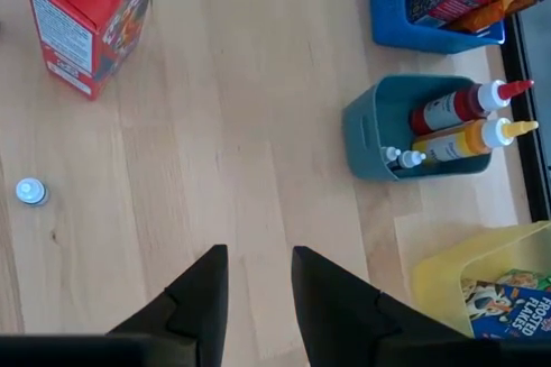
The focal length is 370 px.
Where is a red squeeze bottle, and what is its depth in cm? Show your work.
Location: (469, 104)
Opposite edges: (466, 88), (476, 119)
Size in the image = √((476 - 466)² + (119 - 88)²) = 33 px
Actual size ≈ 3.3 cm
Depth = focal length × actual size / size in the image = 370 × 3.3 / 33 = 37.0 cm
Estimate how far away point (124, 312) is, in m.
0.30
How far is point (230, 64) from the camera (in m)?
0.36
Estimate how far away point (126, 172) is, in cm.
31.5
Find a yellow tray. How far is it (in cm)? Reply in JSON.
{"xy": [536, 247], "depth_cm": 44.3}
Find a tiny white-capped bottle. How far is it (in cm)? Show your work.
Location: (33, 194)
Opposite edges: (20, 181), (42, 203)
Size in the image = √((42 - 20)² + (203 - 181)²) = 31 px
Actual size ≈ 2.1 cm
Depth = focal length × actual size / size in the image = 370 × 2.1 / 31 = 25.1 cm
